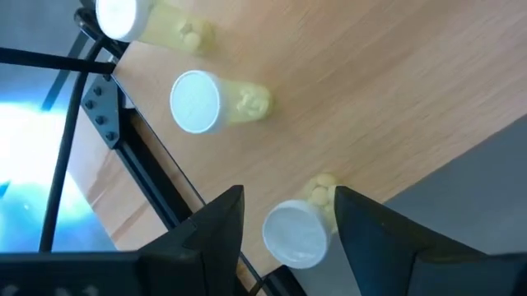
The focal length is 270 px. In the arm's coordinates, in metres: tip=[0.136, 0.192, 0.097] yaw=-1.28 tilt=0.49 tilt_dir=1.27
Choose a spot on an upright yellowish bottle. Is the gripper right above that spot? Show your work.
Upright yellowish bottle: at (297, 234)
Where the gripper would land: (290, 196)
Offset right in the image ≈ 0.005 m
Offset up in the image ≈ -0.012 m
Image right, in the arm's axes = (cos(yaw), sin(yaw)) = (cos(-1.28), sin(-1.28)) = (0.287, -0.958)
Image up, in the arm's axes = (-sin(yaw), cos(yaw)) = (0.958, 0.287)
Move = offset right × image right + offset up × image up = 0.005 × (0.287, -0.958) + (-0.012) × (0.958, 0.287) = (-0.010, -0.008) m
Target = tip + move = (0.136, 0.192) + (-0.010, -0.008) = (0.126, 0.184) m
Length of the move = √((-0.010)² + (-0.008)²) = 0.013 m
Lined up (within 0.02 m)? 0.013 < 0.02, so yes
